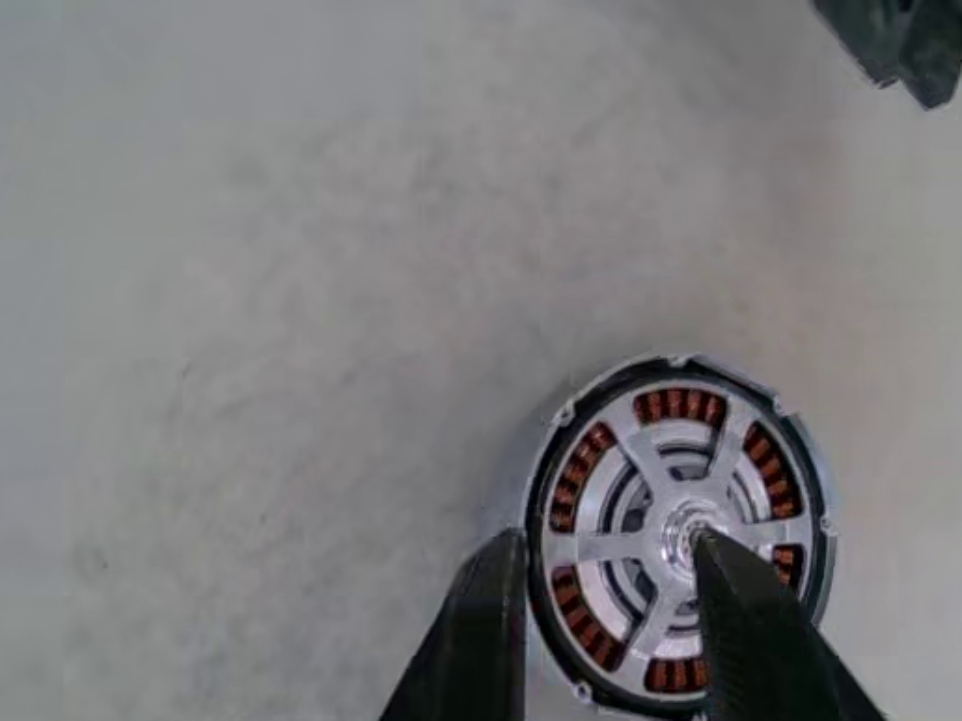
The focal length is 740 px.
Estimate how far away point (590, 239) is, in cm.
20.1
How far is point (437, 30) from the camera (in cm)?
18.7
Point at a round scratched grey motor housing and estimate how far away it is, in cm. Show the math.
Position in the image: (672, 448)
Edges: (541, 632), (801, 423)
Size in the image = √((801 - 541)² + (632 - 423)²) = 334 px
Actual size ≈ 8.0 cm
Distance = focal length × actual size / size in the image = 740 × 8.0 / 334 = 17.7 cm
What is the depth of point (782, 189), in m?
0.23
